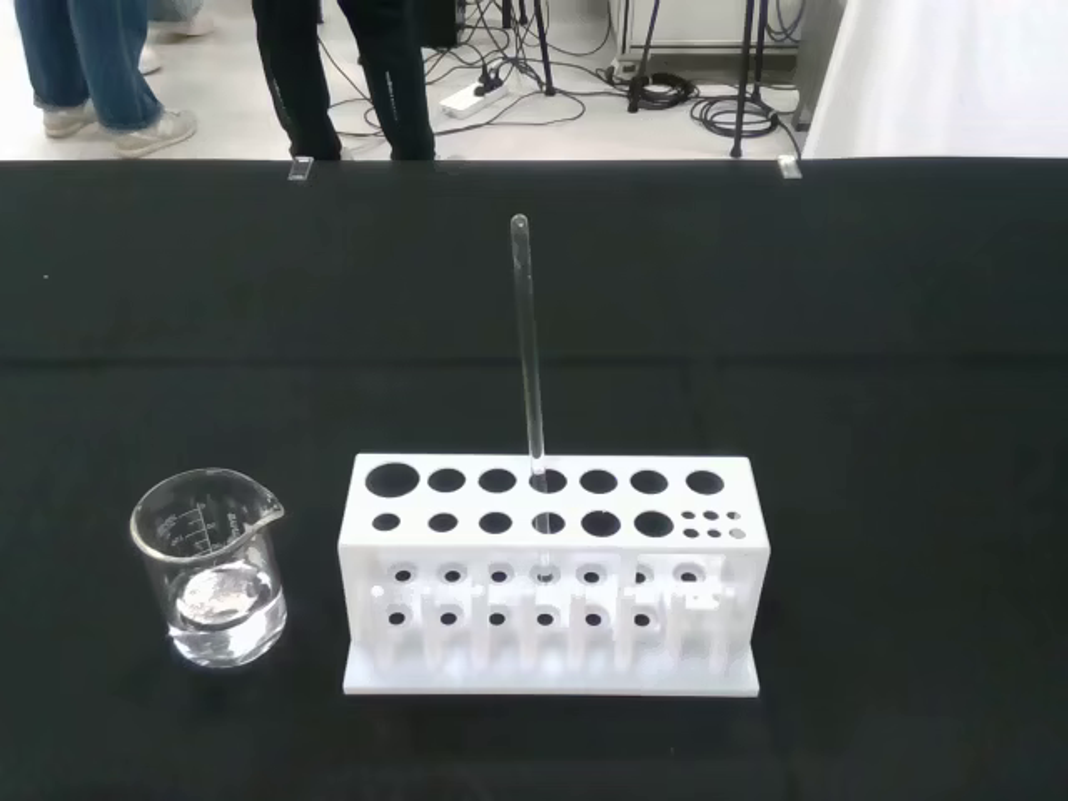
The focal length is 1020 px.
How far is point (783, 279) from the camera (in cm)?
89.5
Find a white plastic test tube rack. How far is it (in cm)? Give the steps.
Pixel: (613, 583)
Edges: (342, 573), (763, 575)
Size in the image = √((763 - 342)² + (575 - 573)²) = 421 px
Physical size ≈ 22.5 cm
Depth = focal length × physical size / size in the image = 1020 × 22.5 / 421 = 54.5 cm
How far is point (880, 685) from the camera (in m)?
0.577
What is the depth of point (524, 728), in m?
0.552
